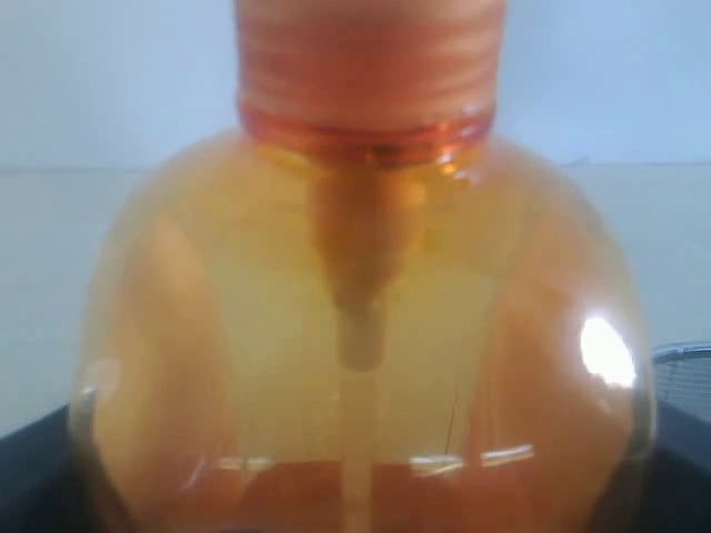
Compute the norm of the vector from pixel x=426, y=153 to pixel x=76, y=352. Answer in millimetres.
About 346 millimetres
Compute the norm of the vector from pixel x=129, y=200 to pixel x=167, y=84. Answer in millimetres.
About 118 millimetres
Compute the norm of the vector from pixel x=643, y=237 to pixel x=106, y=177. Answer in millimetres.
About 509 millimetres
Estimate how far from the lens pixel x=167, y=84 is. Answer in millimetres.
About 526 millimetres
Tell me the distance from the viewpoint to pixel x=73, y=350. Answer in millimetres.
About 340 millimetres
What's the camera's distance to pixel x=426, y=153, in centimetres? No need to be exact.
About 53 centimetres
